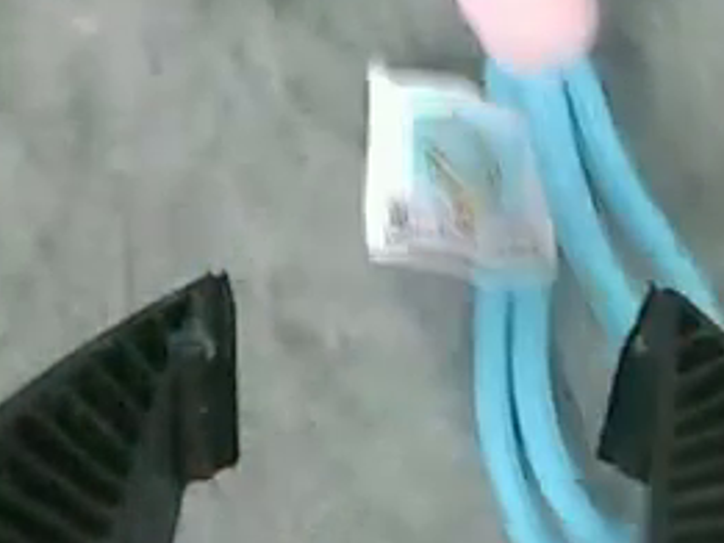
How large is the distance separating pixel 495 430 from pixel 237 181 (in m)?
0.056

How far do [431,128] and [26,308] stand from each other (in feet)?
0.221

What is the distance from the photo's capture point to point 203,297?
0.414 feet

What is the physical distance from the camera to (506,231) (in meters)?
0.194

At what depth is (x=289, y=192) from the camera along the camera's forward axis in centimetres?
19.0

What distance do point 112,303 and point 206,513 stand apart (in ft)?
0.124

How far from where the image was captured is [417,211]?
0.632ft

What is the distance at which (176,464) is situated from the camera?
11.9cm

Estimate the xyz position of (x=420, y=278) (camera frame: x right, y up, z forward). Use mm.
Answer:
(9, -1, 196)

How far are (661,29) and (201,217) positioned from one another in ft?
0.249

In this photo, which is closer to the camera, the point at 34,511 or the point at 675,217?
the point at 34,511

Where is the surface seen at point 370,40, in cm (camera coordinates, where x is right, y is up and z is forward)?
(0.1, 3.5, 18.4)

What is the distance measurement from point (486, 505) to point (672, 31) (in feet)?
0.267

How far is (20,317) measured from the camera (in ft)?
0.629

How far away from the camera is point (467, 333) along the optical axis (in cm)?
19.9

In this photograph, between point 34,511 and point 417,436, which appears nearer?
point 34,511

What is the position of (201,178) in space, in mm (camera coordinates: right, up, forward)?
(-24, 14, 188)

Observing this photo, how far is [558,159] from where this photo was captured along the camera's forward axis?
188 mm

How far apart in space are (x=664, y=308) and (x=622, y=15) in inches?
2.88

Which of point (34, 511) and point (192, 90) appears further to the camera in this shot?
point (192, 90)

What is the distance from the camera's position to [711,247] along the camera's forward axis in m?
0.199
